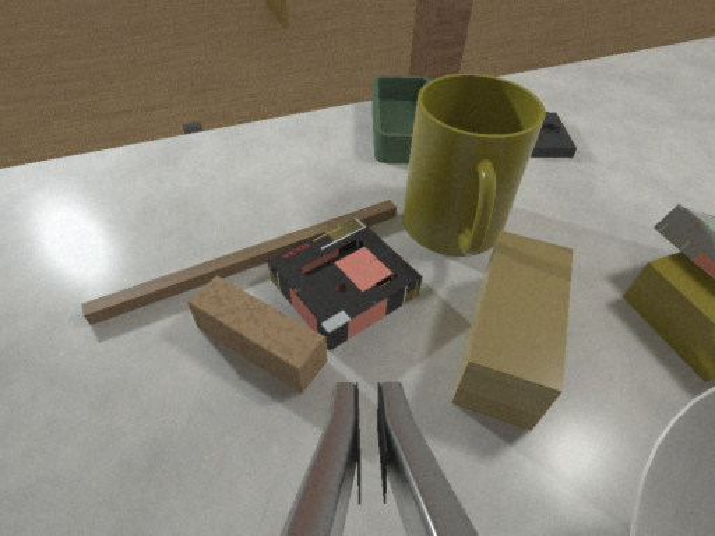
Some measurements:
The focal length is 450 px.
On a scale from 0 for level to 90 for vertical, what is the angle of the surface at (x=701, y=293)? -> 0 degrees
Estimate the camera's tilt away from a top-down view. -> 42 degrees
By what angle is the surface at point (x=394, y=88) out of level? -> 90 degrees
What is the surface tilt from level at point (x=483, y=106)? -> 90 degrees
